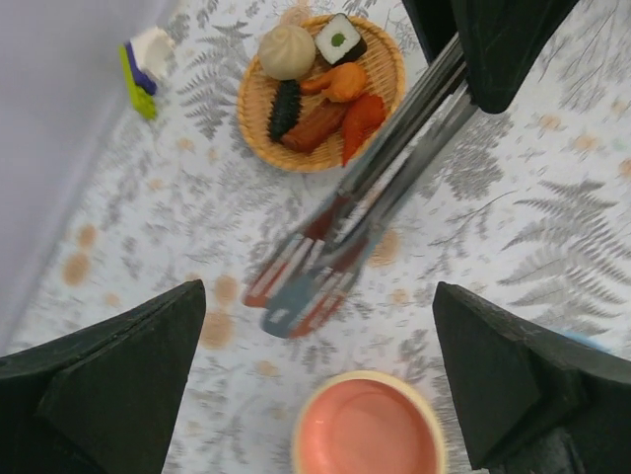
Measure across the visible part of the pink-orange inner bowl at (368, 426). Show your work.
True size: about 10.9 cm
Edge pixels: (297, 422), (438, 422)
Size in the image = 438 - 297 = 141 px
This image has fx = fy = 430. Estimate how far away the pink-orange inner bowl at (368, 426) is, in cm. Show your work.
Depth = focal length * true size / size in the image = 430 * 10.9 / 141 = 33.2 cm
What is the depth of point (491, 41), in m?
0.157
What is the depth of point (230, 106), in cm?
48.7
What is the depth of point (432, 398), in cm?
35.2
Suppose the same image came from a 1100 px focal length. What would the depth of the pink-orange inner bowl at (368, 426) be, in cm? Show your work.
Depth = focal length * true size / size in the image = 1100 * 10.9 / 141 = 85.0 cm
